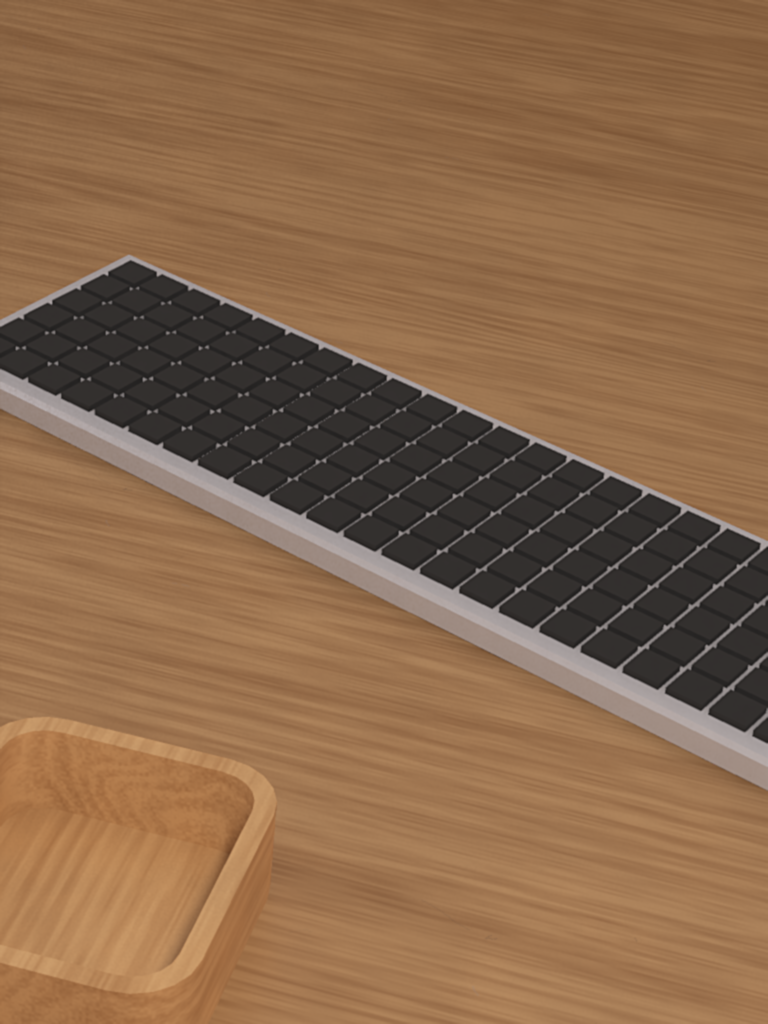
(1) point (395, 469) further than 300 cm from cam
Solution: No.
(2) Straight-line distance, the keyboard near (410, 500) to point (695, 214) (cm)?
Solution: 34.7
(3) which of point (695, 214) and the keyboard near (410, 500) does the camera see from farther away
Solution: point (695, 214)
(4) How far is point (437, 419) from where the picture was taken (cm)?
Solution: 115.3
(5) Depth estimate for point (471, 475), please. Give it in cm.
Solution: 111.8
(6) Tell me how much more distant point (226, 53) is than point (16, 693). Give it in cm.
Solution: 49.6
